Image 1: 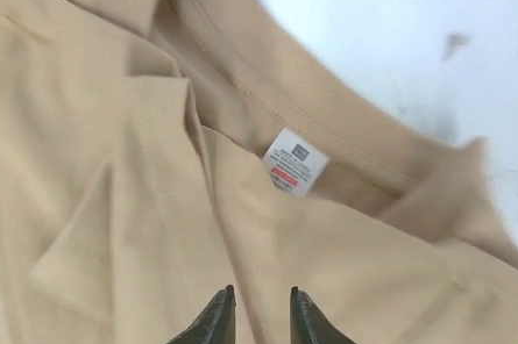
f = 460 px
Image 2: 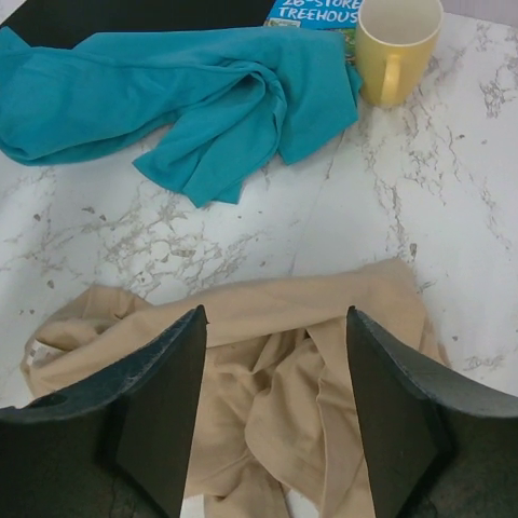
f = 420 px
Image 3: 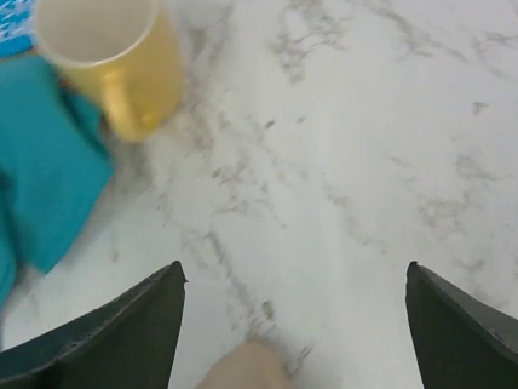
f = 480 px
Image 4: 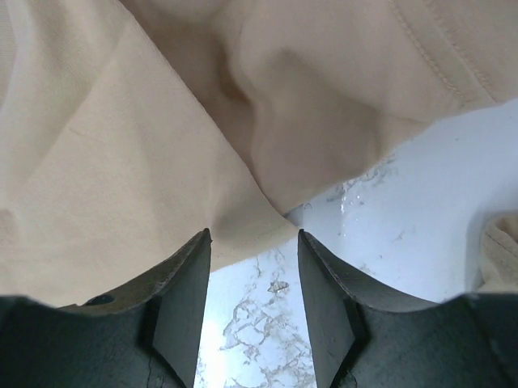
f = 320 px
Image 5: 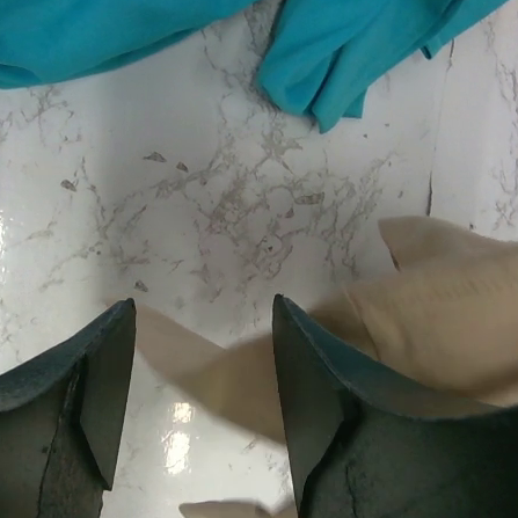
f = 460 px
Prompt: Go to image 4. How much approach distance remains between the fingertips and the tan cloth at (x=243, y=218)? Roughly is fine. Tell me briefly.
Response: Around 2 centimetres forward.

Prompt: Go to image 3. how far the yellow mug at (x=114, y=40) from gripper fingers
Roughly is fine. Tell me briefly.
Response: Around 27 centimetres to the yellow mug at (x=114, y=40).

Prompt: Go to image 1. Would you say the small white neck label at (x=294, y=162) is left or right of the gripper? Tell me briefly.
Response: Going by the photo, right.

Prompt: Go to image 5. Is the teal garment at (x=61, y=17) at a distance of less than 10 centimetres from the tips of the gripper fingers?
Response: nope

